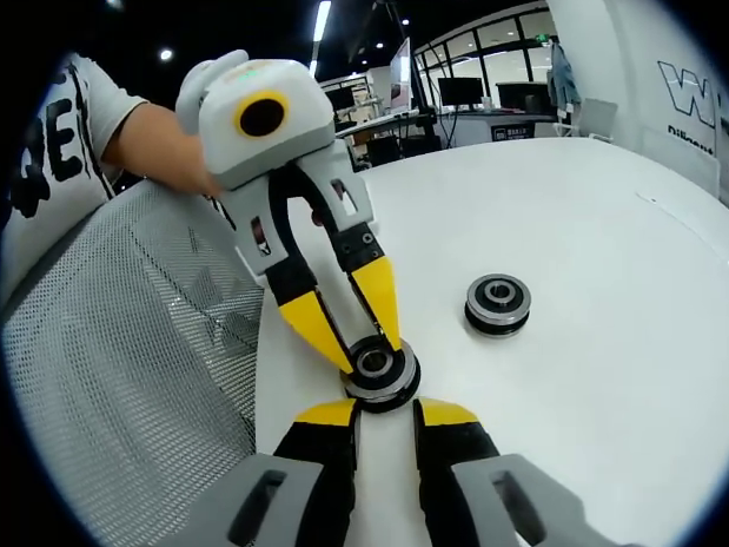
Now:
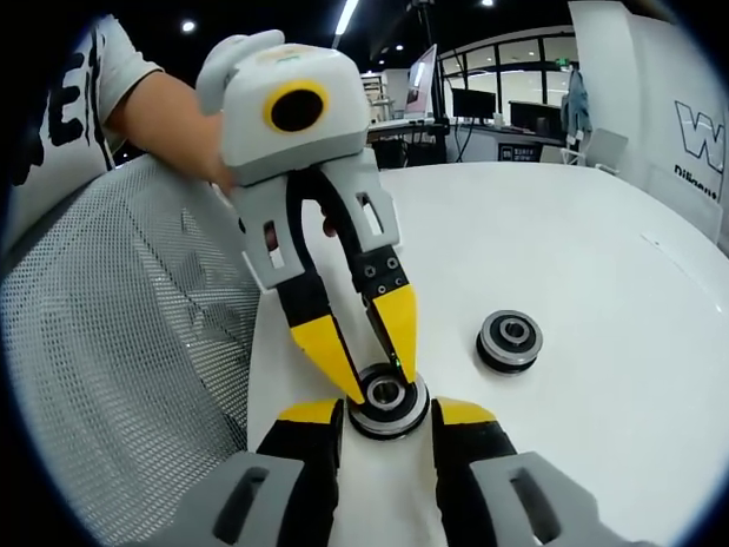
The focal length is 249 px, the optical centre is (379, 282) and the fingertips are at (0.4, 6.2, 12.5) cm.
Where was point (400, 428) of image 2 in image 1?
[389, 395]
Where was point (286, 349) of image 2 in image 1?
[288, 341]
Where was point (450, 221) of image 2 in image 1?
[436, 201]
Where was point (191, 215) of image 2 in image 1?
[197, 234]
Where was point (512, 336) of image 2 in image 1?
[498, 297]
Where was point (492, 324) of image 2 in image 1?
[478, 288]
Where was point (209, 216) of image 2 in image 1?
[210, 229]
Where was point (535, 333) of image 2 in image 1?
[522, 292]
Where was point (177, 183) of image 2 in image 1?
[176, 201]
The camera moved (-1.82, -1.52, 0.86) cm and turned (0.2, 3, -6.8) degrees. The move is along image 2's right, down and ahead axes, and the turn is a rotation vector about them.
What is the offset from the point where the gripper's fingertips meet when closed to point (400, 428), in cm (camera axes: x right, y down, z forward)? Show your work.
In image 1: (389, 395)
Lens distortion: too large to triangulate
Estimated depth ≈ 10.5 cm
Right of the camera ≈ 1.0 cm
Down from the camera ≈ 7.0 cm
From the fingertips = (right, down, depth) − fingertips = (1.0, 7.0, 10.5) − (0.4, 6.2, 12.5) = (0.6, 0.8, -2.0) cm
Would closing now pinch that exact spot? yes
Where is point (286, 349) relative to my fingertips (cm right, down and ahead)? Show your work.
In image 1: (288, 341)
Lens distortion: small
Corrected for the turn = (288, 341) rotated by (-0.2, -3, 6.8) degrees = (266, 331)
Disparity in x = 266 − 286 = -20 px
Pixels from centre = 266 − 379 = -113 px
Depth = (focal length × move right − pixels from centre × move ahead) ÷ disparity = (249 × (-1.82) − (-113) × 0.86) ÷ (-20) = (-453.18 − (-97.18)) ÷ (-20) = -356 ÷ (-20) = 17.8 cm
Right of the camera ≈ -7.2 cm
Down from the camera ≈ 5.2 cm
From the fingertips = (right, down, depth) − fingertips = (-7.2, 5.2, 17.8) − (0.4, 6.2, 12.5) = (-7.6, -1.0, 5.3) cm
Would closing now pinch that exact spot? no
